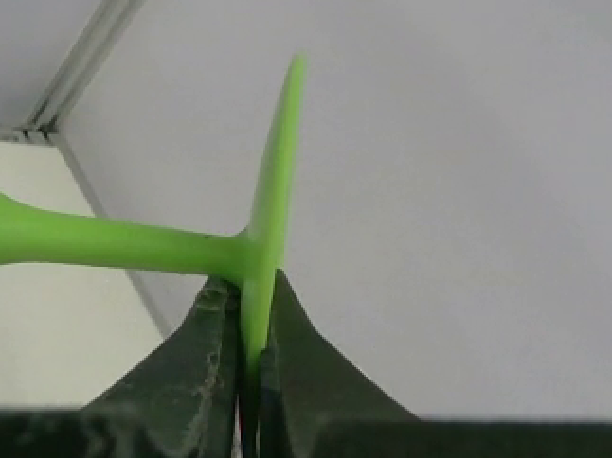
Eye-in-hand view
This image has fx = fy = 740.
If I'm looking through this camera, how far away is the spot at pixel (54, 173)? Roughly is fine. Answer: 34 inches
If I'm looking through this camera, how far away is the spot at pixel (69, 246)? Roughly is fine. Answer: 5 inches
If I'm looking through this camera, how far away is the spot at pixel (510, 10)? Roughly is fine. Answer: 24 inches
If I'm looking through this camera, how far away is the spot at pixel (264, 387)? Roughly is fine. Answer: 3 inches
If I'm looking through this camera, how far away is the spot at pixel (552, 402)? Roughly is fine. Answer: 24 inches
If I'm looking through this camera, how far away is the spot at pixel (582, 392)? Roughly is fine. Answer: 23 inches
